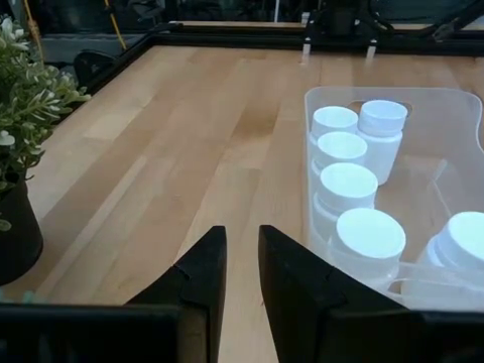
<question>If a point cloud filter discards everything nearer than a cutoff distance, which of the bottle located at (367, 242) or the cap located at (383, 114) could survive while the other is cut?</question>
<answer>the cap</answer>
<question>Say someone nudges the bottle located at (367, 242) straight away from the middle of the picture. Would it slide right or left?</question>
<answer>right</answer>
<question>If this photo were turned upside down, which would then appear higher in it: the bottle located at (367, 242) or the cap located at (383, 114)?</question>
<answer>the bottle</answer>
<question>Flicking between left and right images of a stereo camera here, which would appear to jump less: the cap located at (383, 114) or the bottle located at (367, 242)?</question>
<answer>the cap</answer>
<question>If a printed copy of the photo were rotated by 180 degrees twice, where would the bottle located at (367, 242) be, right or left?</question>
<answer>right</answer>
